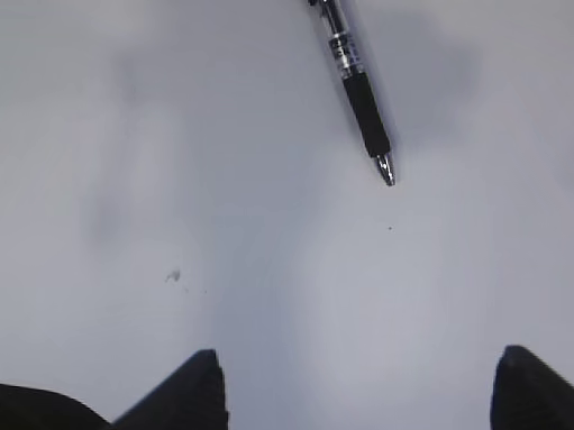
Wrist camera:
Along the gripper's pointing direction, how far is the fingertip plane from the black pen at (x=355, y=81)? Roughly 162 mm ahead of the tips.
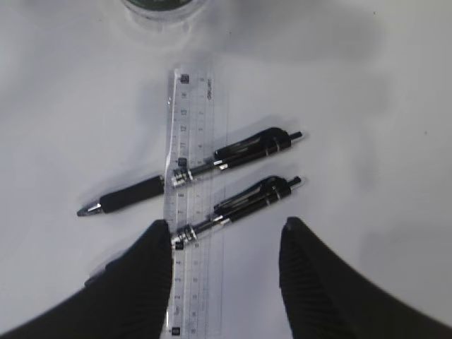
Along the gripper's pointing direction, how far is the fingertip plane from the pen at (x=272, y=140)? Roughly 104 mm ahead of the tips.
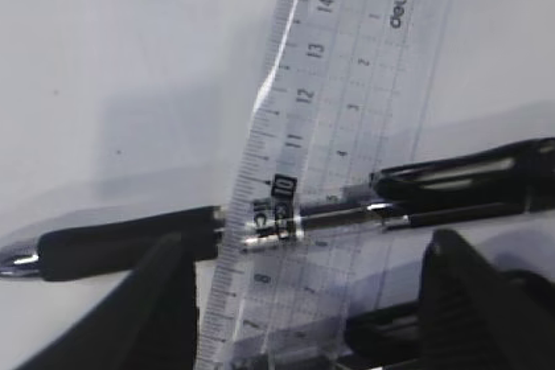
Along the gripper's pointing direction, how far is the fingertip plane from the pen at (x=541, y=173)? Roughly 24 mm ahead of the tips.
